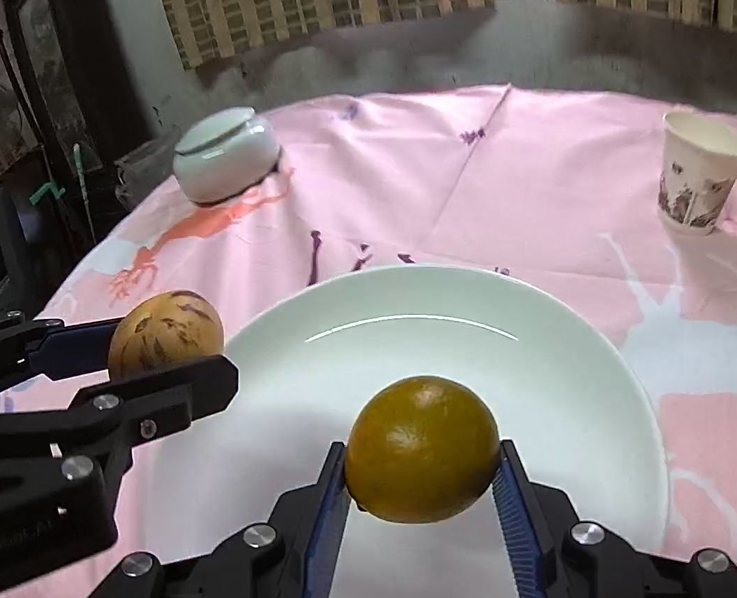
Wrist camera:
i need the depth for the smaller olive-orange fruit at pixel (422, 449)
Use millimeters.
Approximately 99 millimeters.

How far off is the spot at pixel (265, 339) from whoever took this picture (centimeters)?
Approximately 26.4 centimeters.

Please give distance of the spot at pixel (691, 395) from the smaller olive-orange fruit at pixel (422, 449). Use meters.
Approximately 0.180 meters.

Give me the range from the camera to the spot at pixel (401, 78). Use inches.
Approximately 40.6 inches.

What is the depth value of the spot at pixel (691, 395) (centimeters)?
Approximately 18.0 centimeters.

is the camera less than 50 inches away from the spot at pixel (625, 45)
Yep.

